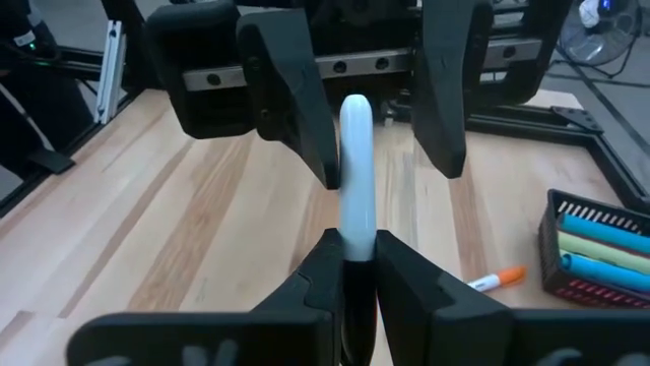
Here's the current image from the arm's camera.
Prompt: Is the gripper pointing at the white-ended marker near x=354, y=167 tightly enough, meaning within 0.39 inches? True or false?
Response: False.

